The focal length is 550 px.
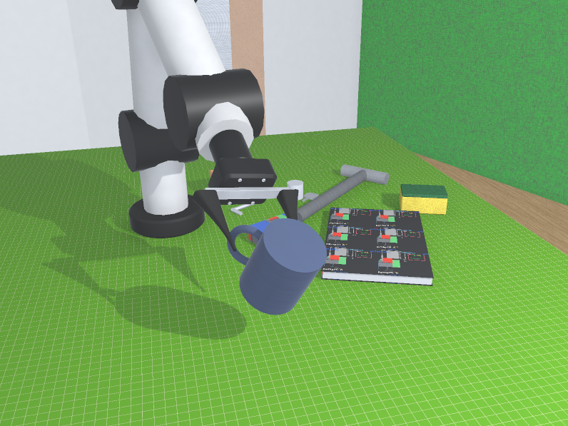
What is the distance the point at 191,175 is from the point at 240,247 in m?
0.400

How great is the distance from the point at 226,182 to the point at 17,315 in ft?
1.200

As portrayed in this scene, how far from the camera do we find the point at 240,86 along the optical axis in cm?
77.6

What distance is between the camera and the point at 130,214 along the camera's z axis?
1007 millimetres

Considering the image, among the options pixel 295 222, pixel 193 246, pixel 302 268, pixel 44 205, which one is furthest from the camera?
pixel 44 205

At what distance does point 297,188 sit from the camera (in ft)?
3.726

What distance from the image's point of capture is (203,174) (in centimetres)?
129.8

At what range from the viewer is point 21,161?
4.590 feet

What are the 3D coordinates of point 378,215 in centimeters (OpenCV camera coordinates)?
(17.9, 0.5, 103.4)

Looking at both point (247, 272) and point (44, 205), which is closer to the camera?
point (247, 272)

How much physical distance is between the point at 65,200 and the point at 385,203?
0.674m

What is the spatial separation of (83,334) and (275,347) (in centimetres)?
26.0

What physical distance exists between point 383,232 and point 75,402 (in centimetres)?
57.3

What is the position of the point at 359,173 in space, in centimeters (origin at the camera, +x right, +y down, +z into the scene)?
(17.0, -8.8, 121.9)

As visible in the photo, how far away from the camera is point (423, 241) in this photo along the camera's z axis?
93.5cm

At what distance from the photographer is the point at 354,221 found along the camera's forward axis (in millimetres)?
1012

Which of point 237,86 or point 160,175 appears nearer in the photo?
point 237,86

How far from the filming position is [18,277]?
86.9cm

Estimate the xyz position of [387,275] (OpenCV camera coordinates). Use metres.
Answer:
(0.158, 0.095, 0.835)

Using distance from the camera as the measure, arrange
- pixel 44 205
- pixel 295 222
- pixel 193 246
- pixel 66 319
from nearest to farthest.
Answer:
pixel 295 222 < pixel 66 319 < pixel 193 246 < pixel 44 205

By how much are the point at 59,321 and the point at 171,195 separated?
314mm

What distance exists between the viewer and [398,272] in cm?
84.2
